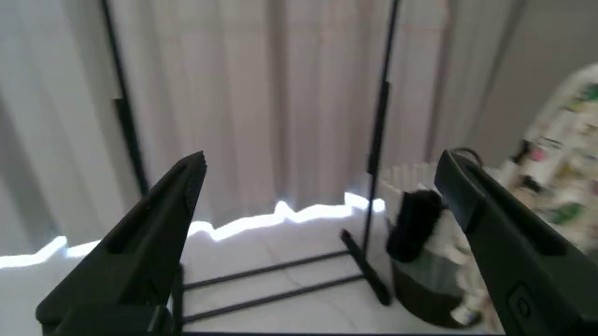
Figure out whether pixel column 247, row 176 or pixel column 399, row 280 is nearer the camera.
Pixel column 399, row 280.
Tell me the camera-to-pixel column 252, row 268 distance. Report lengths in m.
Around 1.25 meters.
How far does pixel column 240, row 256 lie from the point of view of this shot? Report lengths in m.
Around 1.30 meters.
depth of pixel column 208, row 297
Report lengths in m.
Around 1.12 meters.
